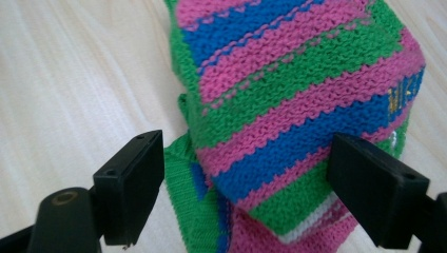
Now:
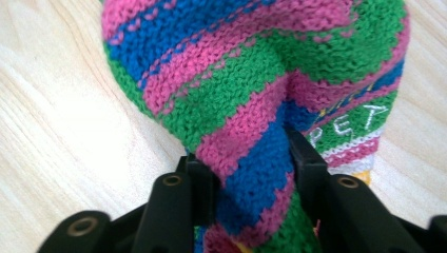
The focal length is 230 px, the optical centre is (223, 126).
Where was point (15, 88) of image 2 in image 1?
[100, 57]
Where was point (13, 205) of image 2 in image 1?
[80, 148]
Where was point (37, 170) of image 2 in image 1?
[104, 125]
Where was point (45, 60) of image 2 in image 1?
[128, 41]
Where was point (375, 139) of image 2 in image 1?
hidden
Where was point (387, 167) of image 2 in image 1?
hidden
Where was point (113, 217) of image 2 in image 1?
hidden
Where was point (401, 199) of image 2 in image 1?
hidden
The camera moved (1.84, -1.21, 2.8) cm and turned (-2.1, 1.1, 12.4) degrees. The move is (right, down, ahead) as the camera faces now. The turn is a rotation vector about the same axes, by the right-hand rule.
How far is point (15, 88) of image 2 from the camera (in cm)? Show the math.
Match in image 1: (100, 57)
Lens distortion: small
Corrected for the turn = (100, 57) rotated by (2.1, -1.1, -12.4) degrees = (80, 76)
Parallax in x = 80 - 15 = 65 px
Pixels from centre = 80 - 223 = -143 px
Depth = (focal length * move right - pixels from centre * move ahead) / parallax = (230 * 1.84 - (-143) * 2.8) / 65 = (423.2 - (-400.4)) / 65 = 823.6 / 65 = 12.7 cm
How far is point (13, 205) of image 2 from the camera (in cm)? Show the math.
Match in image 1: (80, 148)
Lens distortion: small
Corrected for the turn = (80, 148) rotated by (2.1, -1.1, -12.4) degrees = (82, 171)
Parallax in x = 82 - 13 = 69 px
Pixels from centre = 82 - 223 = -141 px
Depth = (focal length * move right - pixels from centre * move ahead) / parallax = (230 * 1.84 - (-141) * 2.8) / 69 = (423.2 - (-394.8)) / 69 = 818 / 69 = 11.9 cm
